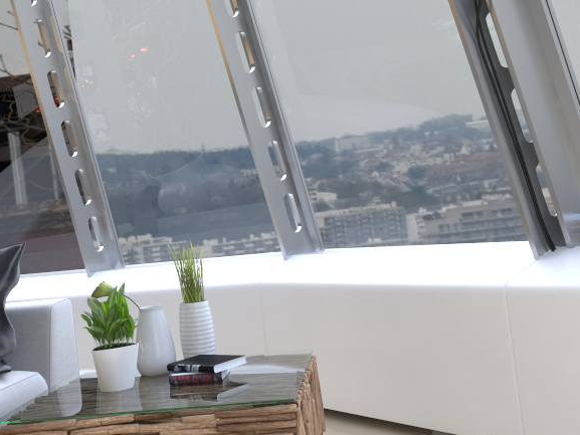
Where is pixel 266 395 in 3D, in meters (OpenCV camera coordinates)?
(-0.07, 0.55, 2.80)

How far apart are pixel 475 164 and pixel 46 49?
8.52 ft

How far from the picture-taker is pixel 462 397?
348cm

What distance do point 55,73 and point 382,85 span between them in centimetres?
201

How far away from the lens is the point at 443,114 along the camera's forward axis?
12.7ft

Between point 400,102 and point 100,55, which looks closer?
point 400,102

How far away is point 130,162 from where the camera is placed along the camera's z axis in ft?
16.9

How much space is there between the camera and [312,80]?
14.5ft

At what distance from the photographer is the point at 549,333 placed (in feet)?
10.3

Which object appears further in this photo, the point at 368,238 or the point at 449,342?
the point at 368,238

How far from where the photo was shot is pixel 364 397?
3939mm

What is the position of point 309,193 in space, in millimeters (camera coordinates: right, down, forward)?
(101, -131, 4802)

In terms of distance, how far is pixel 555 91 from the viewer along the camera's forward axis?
132 inches

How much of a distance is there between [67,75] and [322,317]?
2.12 metres

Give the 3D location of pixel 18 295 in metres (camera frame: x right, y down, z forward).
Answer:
(-1.58, 0.46, 5.12)

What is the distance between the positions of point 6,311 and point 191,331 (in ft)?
3.54

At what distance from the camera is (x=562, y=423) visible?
3132mm

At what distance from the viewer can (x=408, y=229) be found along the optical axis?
14.2 ft

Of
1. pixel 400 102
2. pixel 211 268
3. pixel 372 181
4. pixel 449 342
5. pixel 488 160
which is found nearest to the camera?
pixel 449 342

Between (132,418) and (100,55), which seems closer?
(132,418)

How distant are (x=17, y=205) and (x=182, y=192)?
1.17 meters

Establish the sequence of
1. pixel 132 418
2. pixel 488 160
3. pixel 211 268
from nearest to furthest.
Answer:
pixel 132 418, pixel 488 160, pixel 211 268

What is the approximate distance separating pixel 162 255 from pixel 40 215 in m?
0.85
